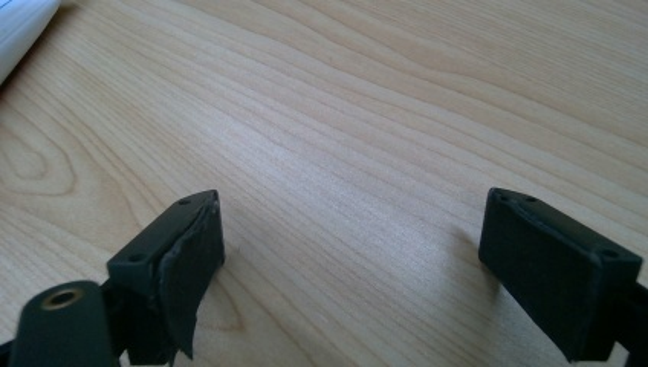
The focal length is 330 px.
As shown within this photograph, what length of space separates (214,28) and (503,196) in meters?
0.14

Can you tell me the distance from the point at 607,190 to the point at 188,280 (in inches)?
5.35

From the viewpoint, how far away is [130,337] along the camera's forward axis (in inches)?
2.39

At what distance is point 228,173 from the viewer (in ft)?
0.38

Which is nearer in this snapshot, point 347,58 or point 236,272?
point 236,272

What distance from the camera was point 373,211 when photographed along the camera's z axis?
111mm

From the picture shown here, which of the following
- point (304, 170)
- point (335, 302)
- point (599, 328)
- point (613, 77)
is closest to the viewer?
point (599, 328)

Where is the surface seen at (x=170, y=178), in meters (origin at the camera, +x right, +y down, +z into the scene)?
(-0.053, -0.002, 0.116)

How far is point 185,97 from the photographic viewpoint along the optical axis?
0.437 ft

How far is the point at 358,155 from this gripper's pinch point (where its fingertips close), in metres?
0.02

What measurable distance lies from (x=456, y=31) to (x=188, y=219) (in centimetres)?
14.4

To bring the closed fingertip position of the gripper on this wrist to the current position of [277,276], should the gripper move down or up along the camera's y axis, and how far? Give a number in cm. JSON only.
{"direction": "down", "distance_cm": 2.2}

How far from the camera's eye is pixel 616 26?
155mm

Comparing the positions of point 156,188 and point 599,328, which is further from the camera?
point 156,188

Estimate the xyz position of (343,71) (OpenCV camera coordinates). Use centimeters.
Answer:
(0.8, -4.7, 14.0)

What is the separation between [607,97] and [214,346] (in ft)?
0.56

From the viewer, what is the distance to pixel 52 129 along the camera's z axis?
0.12 meters

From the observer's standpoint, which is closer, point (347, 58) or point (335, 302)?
point (335, 302)

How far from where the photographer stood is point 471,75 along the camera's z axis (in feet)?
0.46

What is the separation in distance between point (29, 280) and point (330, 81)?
0.400 ft

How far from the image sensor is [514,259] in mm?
76

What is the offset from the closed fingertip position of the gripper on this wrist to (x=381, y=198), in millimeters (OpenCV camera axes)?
(11, -2, 1)

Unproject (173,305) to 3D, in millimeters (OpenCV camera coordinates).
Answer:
(-28, 23, 62)

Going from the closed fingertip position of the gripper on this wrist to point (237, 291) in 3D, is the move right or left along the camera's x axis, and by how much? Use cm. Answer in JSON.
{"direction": "left", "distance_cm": 3.4}

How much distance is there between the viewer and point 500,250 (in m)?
0.08

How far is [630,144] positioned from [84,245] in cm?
19.5

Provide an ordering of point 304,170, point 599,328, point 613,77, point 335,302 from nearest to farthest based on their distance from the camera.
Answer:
1. point 599,328
2. point 335,302
3. point 304,170
4. point 613,77
